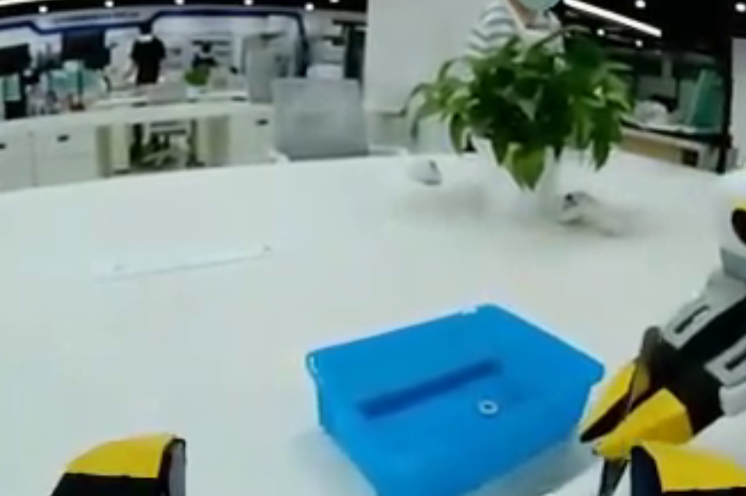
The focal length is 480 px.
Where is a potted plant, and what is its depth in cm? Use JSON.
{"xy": [532, 104], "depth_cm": 70.9}
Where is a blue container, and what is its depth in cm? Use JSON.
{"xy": [440, 405], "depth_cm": 33.1}
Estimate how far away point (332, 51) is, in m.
4.816
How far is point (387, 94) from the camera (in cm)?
351.3
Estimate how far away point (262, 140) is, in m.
2.541
